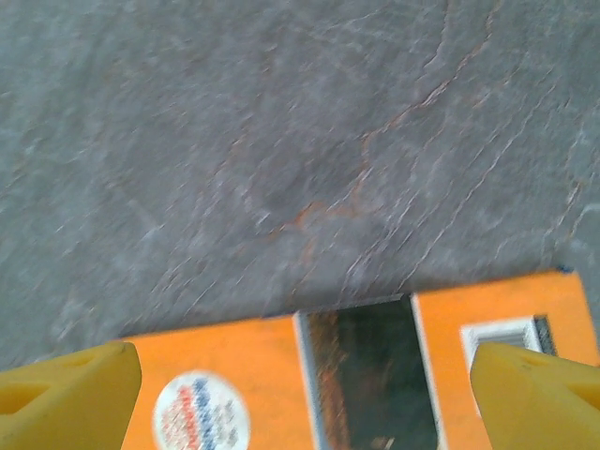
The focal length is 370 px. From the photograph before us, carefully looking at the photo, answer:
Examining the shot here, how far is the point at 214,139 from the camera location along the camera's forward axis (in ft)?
0.623

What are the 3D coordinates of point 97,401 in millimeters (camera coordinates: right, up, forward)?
(-44, -38, 77)

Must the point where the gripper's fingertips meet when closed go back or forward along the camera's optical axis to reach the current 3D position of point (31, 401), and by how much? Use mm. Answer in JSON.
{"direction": "back", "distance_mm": 28}

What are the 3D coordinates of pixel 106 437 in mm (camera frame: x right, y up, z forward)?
(-44, -48, 80)

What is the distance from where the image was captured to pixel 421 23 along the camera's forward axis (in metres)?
0.171

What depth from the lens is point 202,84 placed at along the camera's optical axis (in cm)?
19.3

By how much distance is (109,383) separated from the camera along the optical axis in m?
0.081

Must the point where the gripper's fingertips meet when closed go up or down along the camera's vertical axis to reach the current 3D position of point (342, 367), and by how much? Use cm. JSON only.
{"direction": "down", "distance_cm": 2.8}

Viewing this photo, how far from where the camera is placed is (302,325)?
0.544 ft

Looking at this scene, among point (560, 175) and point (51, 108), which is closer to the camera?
point (560, 175)

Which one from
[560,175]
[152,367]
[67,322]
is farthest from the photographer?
[67,322]

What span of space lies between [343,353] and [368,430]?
0.033m

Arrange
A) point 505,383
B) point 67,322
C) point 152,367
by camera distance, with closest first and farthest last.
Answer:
point 505,383
point 152,367
point 67,322

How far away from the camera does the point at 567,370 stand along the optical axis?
0.073 meters

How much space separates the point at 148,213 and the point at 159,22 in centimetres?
10.6

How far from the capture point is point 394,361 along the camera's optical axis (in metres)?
0.156

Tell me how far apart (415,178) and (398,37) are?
68 millimetres

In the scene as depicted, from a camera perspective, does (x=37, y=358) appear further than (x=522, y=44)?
Yes

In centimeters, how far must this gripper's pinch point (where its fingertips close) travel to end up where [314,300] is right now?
8.1

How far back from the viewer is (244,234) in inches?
7.22

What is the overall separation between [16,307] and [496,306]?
25.4 centimetres

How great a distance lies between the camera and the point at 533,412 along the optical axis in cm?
7.0

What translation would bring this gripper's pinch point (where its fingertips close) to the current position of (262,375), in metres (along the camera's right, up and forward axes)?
(-0.019, -0.035, 0.075)

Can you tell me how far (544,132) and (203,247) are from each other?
166 mm

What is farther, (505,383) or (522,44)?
(522,44)

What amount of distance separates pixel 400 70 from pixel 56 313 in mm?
224

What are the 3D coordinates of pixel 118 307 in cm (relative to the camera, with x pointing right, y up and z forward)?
(-10.0, -4.6, 19.6)
